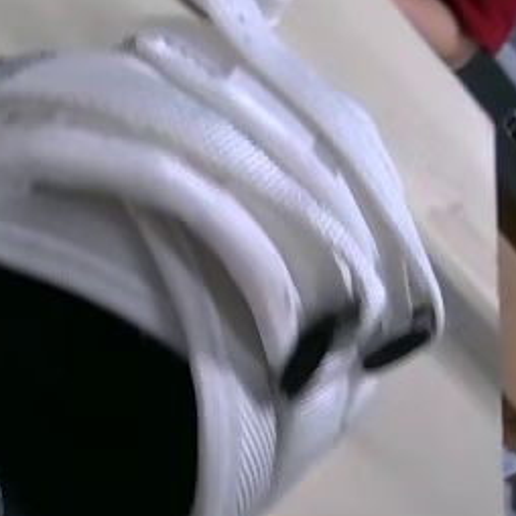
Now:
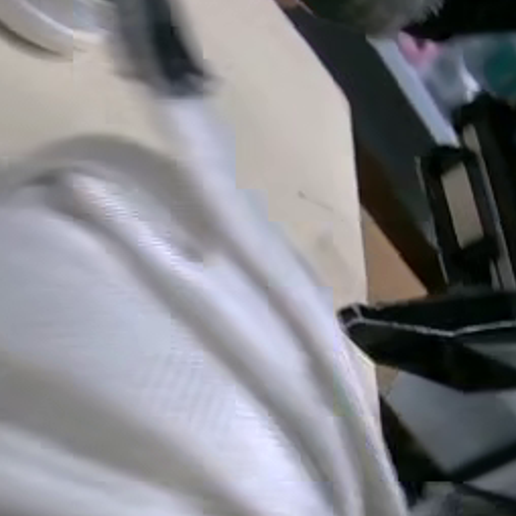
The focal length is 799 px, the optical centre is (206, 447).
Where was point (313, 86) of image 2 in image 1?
[455, 106]
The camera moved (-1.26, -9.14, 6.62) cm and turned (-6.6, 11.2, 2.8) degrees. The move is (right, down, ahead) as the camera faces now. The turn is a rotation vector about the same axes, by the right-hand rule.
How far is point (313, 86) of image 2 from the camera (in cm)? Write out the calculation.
In image 1: (455, 106)
Lens distortion: small
Without the rotation = (455, 106) rotated by (6.6, -11.2, -2.8) degrees = (282, -1)
Disparity in y = -1 - 86 = -87 px
Pixels from centre = -1 - 447 = -448 px
Depth = (focal length * move down - pixels from centre * move ahead) / disparity = (799 * (-9.14) - (-448) * 6.62) / (-87) = (-7302.86 - (-2965.76)) / (-87) = -4337.1 / (-87) = 49.9 cm
